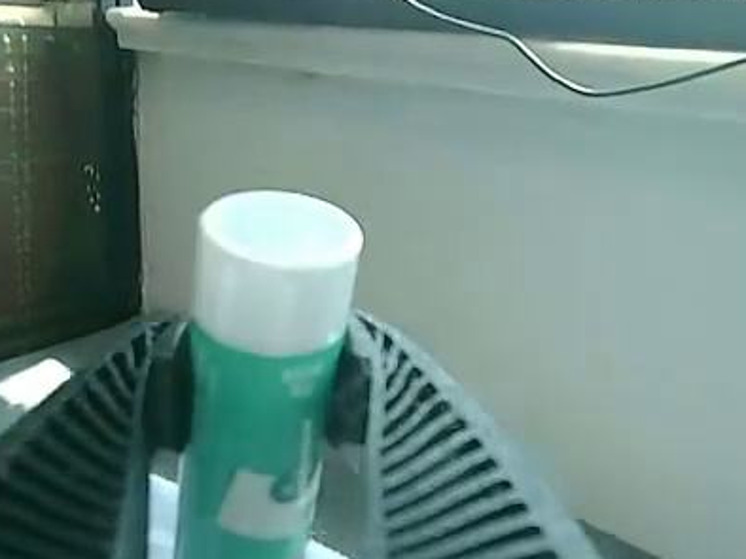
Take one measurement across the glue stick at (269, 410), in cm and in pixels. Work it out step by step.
Physical size ≈ 1.8 cm
Edges: (192, 405), (326, 414)
Apparent size = √((326 − 192)² + (414 − 405)²) = 134 px
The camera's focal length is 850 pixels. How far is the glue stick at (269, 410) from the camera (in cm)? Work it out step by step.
Depth = focal length × physical size ÷ apparent size = 850 × 1.8 ÷ 134 = 11.4 cm
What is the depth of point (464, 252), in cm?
52.2
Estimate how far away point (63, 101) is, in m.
0.74
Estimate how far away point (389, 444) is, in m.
0.10
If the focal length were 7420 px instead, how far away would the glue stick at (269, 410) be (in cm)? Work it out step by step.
Depth = focal length × physical size ÷ apparent size = 7420 × 1.8 ÷ 134 = 99.7 cm
